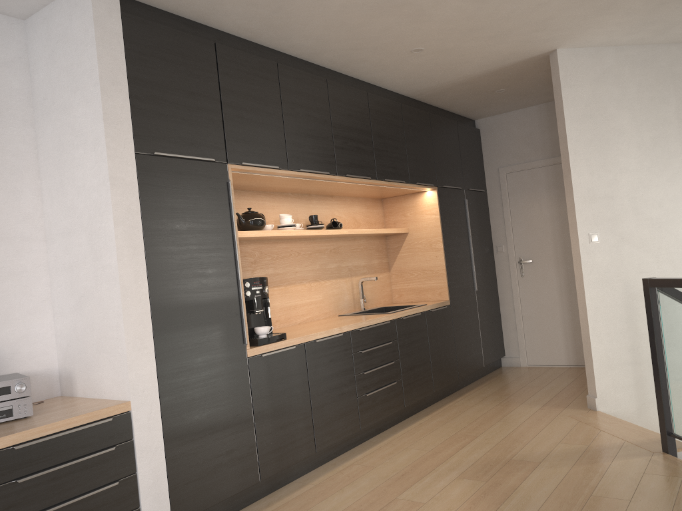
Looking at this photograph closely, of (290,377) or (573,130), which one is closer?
(290,377)

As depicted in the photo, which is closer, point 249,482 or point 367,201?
point 249,482

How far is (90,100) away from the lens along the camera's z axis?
2.75 metres

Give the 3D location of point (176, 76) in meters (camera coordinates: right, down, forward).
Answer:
(-0.86, -0.93, 3.07)

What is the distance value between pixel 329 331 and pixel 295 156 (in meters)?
1.17

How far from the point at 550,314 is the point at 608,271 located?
1768 millimetres

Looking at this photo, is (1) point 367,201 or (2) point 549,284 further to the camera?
(2) point 549,284

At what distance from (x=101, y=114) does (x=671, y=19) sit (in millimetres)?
3738

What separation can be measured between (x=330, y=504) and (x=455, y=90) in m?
3.62

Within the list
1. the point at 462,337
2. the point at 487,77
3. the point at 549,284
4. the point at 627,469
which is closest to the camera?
the point at 627,469

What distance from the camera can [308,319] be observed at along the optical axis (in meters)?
4.67

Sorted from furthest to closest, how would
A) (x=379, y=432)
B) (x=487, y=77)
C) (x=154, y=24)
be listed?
1. (x=487, y=77)
2. (x=379, y=432)
3. (x=154, y=24)

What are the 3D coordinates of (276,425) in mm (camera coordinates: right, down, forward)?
(-375, 984, 3415)

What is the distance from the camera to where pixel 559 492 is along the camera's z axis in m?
2.99

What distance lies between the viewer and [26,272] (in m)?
2.94

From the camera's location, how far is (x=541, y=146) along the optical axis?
606 cm

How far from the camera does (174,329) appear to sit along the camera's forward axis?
2.91 meters

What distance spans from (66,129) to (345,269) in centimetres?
277

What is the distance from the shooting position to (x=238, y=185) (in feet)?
13.1

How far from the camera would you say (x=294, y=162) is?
3.79 m

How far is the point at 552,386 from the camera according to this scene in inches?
206

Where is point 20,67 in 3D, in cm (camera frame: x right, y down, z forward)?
(-164, -96, 302)

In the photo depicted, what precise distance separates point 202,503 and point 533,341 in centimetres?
425
